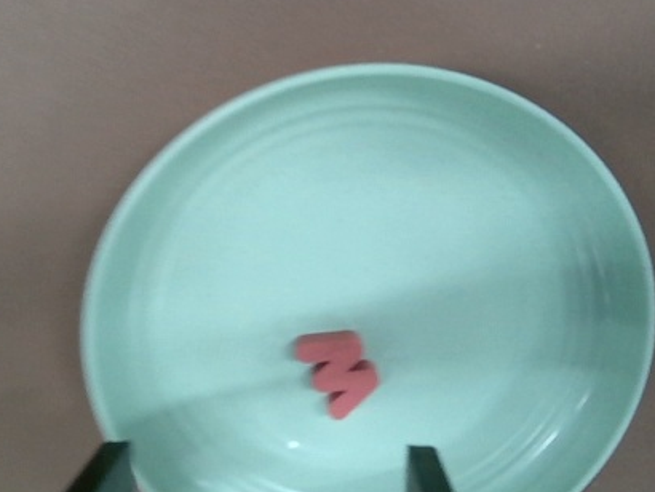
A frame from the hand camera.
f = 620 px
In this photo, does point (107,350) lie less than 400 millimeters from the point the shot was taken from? yes
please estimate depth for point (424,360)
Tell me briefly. Point (424,360) sits 240 millimeters from the camera.
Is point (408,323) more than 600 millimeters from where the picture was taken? no
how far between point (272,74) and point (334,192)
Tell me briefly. As the crow flies, point (272,74) to point (334,192) is 46 millimeters.
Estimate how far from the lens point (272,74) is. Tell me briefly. Point (272,74) is at a depth of 211 millimeters.
